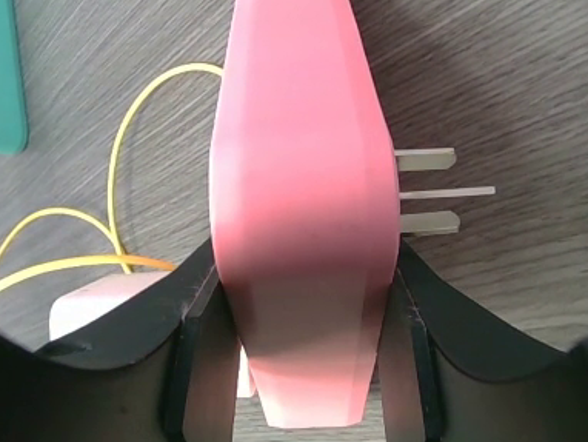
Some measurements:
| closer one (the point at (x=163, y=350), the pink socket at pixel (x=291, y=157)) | The point at (x=163, y=350). |
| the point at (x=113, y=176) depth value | 32.3 centimeters. |
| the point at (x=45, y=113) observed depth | 39.3 centimeters. |
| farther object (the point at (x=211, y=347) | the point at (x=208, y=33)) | The point at (x=208, y=33). |
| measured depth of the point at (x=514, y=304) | 16.8 centimeters. |
